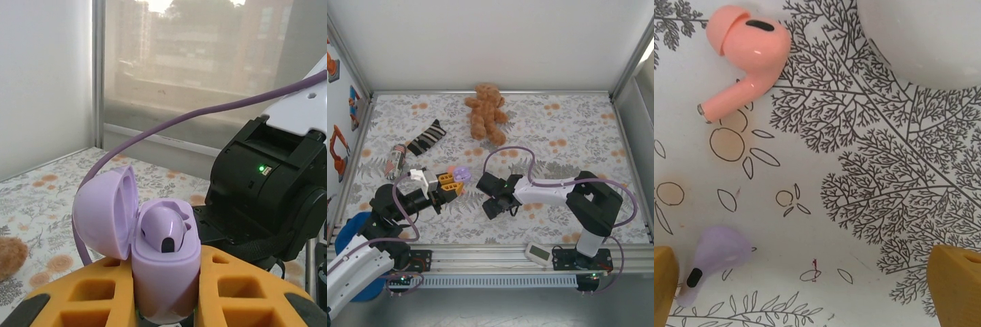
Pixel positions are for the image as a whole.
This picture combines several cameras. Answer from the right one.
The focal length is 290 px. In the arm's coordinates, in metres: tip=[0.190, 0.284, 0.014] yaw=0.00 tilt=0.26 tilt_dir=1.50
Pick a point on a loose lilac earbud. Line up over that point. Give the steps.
Loose lilac earbud: pixel (711, 259)
Going straight down, the gripper lands at: (802, 255)
Offset right in the image ≈ -0.031 m
Offset up in the image ≈ 0.000 m
Image right, in the arm's axes = (cos(yaw), sin(yaw)) = (cos(0.00), sin(0.00)) = (1.000, 0.000)
Image up, in the arm's axes = (-sin(yaw), cos(yaw)) = (0.000, 1.000)
Move = offset right × image right + offset up × image up = -0.031 × (1.000, 0.000) + 0.000 × (0.000, 1.000) = (-0.031, 0.000) m
New position = tip + move = (0.190, 0.284) + (-0.031, 0.000) = (0.159, 0.284) m
Length of the move = √((-0.031)² + 0.000²) = 0.031 m
Already lined up (within 0.02 m)? 0.031 ≥ 0.02, so no
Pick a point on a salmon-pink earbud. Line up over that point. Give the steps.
Salmon-pink earbud: pixel (749, 51)
Going straight down, the gripper lands at: (802, 255)
Offset right in the image ≈ -0.013 m
Offset up in the image ≈ 0.064 m
Image right, in the arm's axes = (cos(yaw), sin(yaw)) = (cos(0.00), sin(0.00)) = (1.000, 0.000)
Image up, in the arm's axes = (-sin(yaw), cos(yaw)) = (0.000, 1.000)
Move = offset right × image right + offset up × image up = -0.013 × (1.000, 0.000) + 0.064 × (0.000, 1.000) = (-0.013, 0.064) m
New position = tip + move = (0.190, 0.284) + (-0.013, 0.064) = (0.177, 0.348) m
Length of the move = √((-0.013)² + 0.064²) = 0.065 m
Already lined up (within 0.02 m)? 0.065 ≥ 0.02, so no
